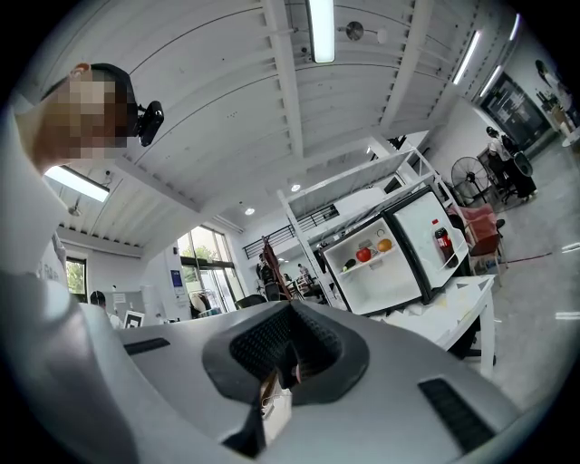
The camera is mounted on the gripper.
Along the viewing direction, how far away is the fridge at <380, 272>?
30.0 inches.
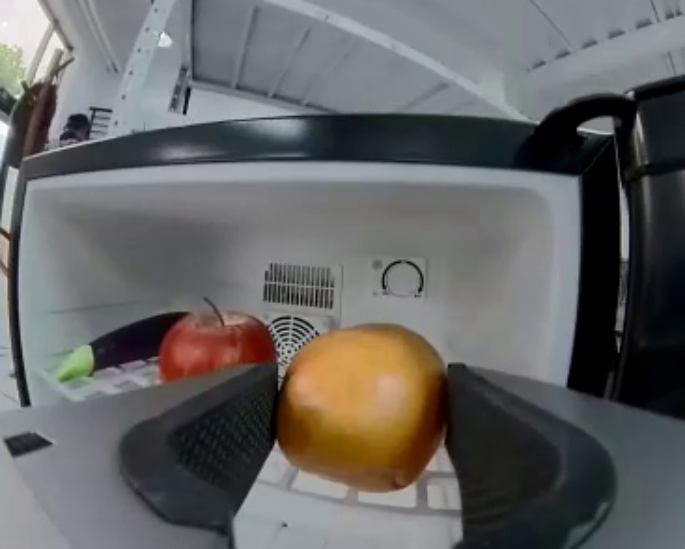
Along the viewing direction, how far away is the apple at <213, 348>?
6.5 inches.
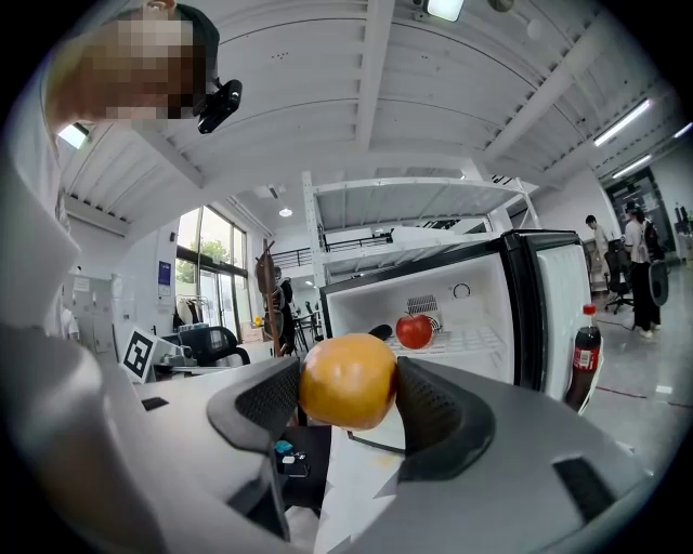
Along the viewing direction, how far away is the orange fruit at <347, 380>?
3.2 inches.
